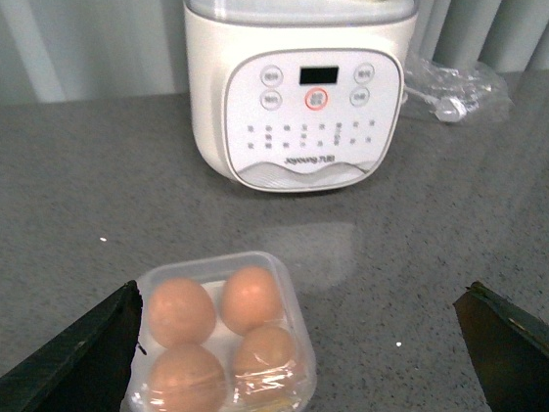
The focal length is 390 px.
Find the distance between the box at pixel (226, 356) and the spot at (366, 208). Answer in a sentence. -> The estimated distance from the spot at (366, 208) to the box at pixel (226, 356) is 22.5 centimeters.
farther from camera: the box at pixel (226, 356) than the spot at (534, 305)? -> no
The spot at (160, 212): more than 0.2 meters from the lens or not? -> yes
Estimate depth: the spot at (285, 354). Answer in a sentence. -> From where the picture was taken, the spot at (285, 354) is about 20.3 centimeters away.
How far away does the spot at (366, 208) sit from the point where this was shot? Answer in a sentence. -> The depth of the spot at (366, 208) is 38.9 centimeters.
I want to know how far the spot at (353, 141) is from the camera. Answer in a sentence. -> The spot at (353, 141) has a depth from the camera of 34.7 centimeters.
